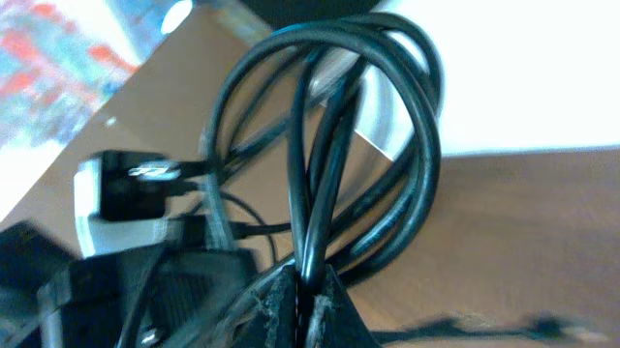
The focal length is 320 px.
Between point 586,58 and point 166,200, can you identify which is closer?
point 166,200

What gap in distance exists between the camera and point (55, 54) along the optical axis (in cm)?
212.6

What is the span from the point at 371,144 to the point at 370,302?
1.718 feet

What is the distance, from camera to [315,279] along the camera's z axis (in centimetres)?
8.2

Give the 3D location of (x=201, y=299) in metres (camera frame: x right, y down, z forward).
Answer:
(-0.049, 0.058, 0.143)

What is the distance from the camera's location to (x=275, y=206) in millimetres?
953

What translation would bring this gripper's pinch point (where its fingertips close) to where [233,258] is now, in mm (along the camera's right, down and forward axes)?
(-31, 2, 40)

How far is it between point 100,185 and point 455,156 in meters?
0.78

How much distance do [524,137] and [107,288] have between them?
679 millimetres

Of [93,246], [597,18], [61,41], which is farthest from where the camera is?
[61,41]

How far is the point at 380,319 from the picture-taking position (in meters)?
0.66

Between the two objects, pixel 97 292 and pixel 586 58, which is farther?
pixel 586 58

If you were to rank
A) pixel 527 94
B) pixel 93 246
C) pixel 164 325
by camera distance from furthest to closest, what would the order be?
pixel 527 94 → pixel 93 246 → pixel 164 325

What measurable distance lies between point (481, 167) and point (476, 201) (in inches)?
3.61

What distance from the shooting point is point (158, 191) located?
20.1 centimetres

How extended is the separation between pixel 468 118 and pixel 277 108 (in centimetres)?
55.1

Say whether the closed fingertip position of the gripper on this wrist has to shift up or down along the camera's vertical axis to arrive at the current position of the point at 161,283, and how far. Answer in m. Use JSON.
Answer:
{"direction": "down", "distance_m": 0.021}

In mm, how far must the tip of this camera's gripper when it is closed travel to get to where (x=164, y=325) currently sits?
98

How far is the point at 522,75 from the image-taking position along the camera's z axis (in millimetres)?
475

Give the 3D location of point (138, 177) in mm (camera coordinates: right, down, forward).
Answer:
(-104, 3, 193)

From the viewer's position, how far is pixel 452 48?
1.674 ft

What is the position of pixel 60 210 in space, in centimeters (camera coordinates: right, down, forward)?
(-62.3, 9.5, 78.6)

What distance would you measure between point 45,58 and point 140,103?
1915mm

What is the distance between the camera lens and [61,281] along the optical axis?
150 mm

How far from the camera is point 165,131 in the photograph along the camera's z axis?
2.846ft

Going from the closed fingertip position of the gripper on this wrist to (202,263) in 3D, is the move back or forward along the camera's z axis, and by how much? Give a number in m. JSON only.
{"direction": "forward", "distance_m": 0.049}
